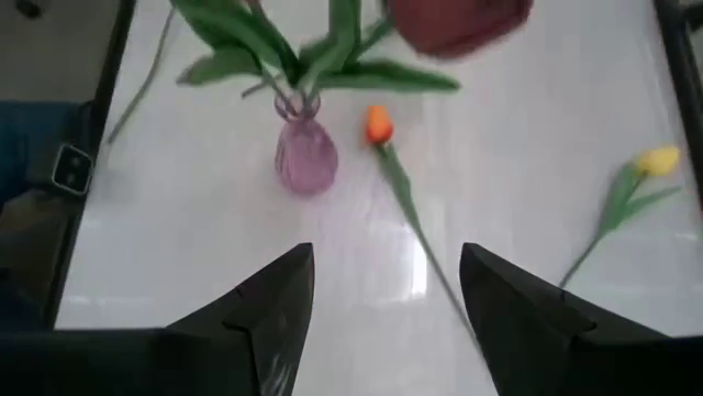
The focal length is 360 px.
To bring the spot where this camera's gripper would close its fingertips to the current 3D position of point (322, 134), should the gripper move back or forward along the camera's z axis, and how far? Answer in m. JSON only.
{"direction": "forward", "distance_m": 0.206}

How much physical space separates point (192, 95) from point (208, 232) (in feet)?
0.56

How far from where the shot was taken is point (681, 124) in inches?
17.96

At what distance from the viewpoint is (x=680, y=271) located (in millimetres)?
400

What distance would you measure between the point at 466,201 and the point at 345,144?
0.15 metres

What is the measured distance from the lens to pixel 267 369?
0.07 metres

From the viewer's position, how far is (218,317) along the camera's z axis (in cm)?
6.1

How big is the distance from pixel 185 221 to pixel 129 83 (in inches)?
7.55

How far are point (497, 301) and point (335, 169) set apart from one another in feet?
0.99

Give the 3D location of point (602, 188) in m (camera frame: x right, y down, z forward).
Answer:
(0.297, -0.014, 0.424)

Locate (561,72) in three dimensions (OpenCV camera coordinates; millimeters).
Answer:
(273, -171, 468)

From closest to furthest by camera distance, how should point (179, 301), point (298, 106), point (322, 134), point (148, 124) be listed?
1. point (298, 106)
2. point (322, 134)
3. point (179, 301)
4. point (148, 124)

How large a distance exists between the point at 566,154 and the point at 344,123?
0.905ft

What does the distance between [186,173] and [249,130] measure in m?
0.09

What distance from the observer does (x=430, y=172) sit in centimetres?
41.5

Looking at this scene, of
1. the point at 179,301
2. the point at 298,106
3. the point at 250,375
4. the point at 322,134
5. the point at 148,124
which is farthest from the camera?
the point at 148,124

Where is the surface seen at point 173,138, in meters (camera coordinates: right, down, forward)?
(-0.213, -0.072, 0.406)

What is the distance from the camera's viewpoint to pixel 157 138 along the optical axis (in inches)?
15.94

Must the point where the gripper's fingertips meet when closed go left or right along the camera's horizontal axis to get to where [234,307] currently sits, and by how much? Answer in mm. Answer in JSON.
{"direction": "left", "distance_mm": 33}

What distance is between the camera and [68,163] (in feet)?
1.15

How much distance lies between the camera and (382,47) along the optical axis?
18.16 inches

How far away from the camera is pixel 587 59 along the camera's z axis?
18.76 inches

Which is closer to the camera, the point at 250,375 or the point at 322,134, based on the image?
the point at 250,375

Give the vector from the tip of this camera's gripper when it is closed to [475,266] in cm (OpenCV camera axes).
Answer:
(2.1, -0.1, -1.5)

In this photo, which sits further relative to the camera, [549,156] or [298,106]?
[549,156]

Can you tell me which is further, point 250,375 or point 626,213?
point 626,213

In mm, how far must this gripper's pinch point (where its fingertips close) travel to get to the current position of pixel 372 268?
275
